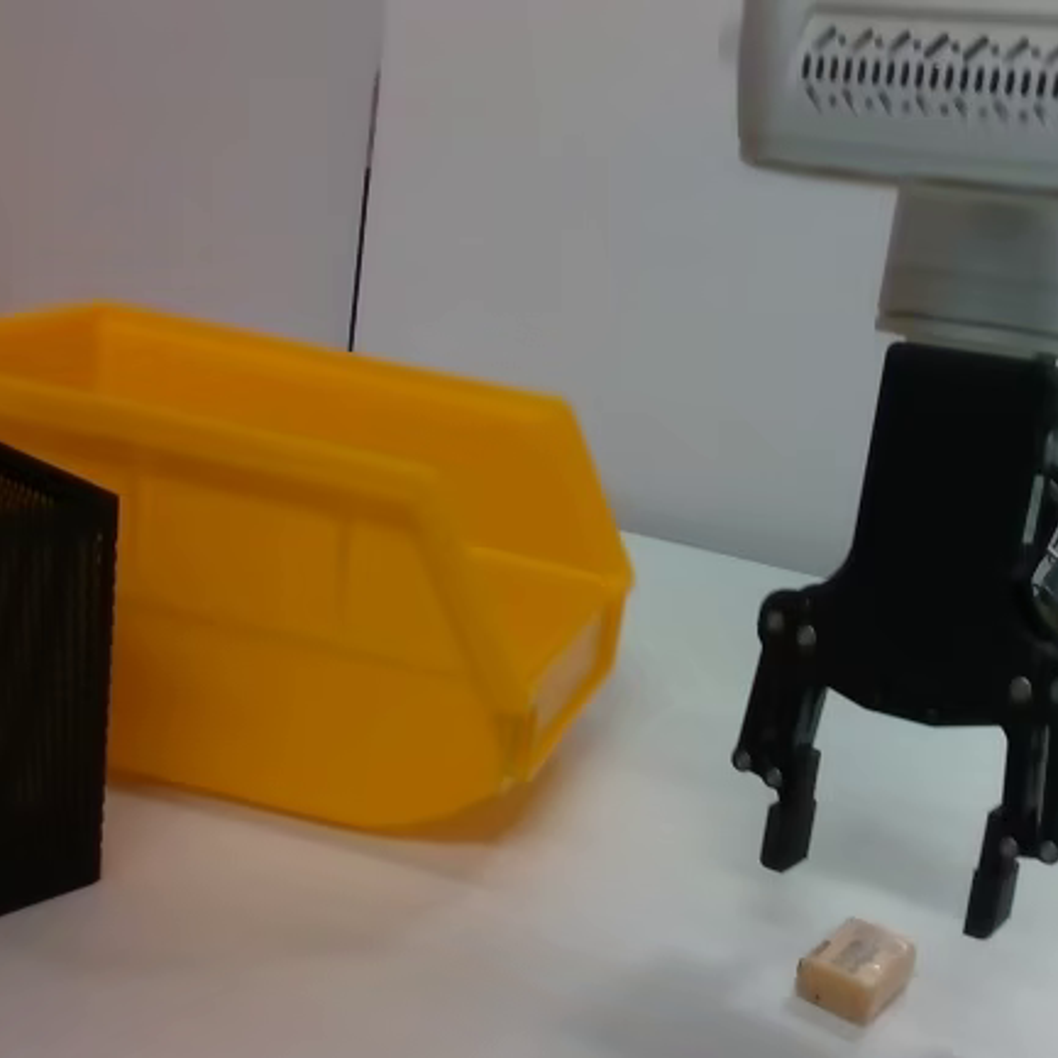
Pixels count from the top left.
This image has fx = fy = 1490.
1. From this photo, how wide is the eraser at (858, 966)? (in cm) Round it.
3 cm
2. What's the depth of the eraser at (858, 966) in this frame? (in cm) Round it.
41 cm
